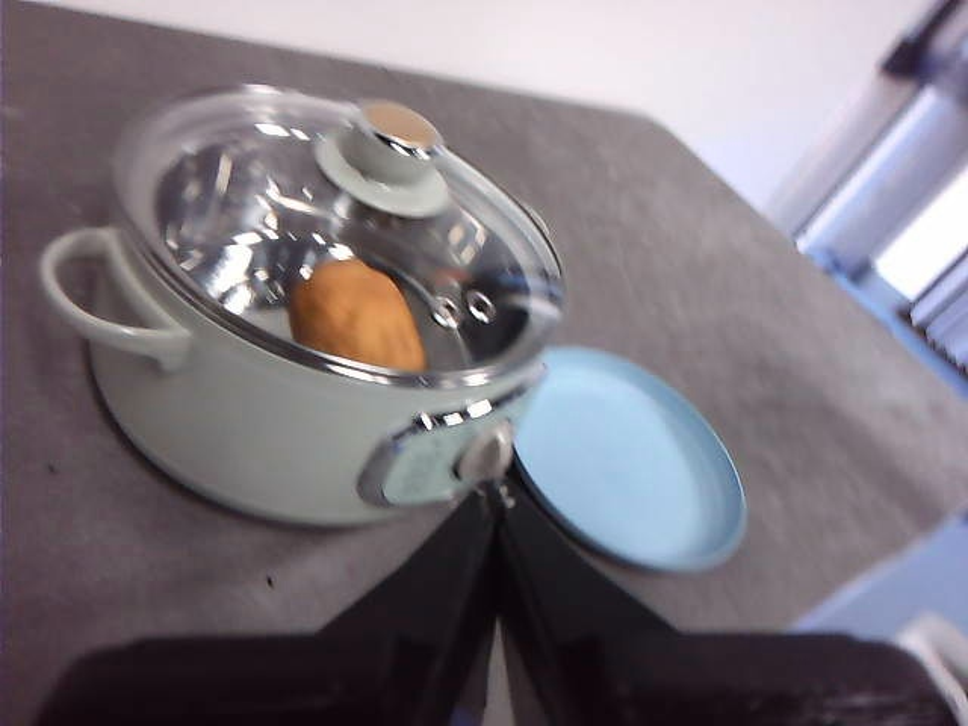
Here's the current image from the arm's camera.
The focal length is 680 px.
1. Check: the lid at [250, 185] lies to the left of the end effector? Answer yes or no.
Yes.
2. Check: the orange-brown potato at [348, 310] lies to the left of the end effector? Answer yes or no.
Yes.
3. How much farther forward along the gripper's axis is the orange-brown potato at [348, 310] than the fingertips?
23.3 centimetres.
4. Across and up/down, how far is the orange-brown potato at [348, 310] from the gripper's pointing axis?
Left by 7.7 centimetres, then down by 2.8 centimetres.
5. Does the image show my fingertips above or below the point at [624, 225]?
Below.
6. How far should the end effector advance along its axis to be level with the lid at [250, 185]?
30.7 centimetres.
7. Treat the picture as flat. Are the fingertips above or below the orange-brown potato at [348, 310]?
Below.
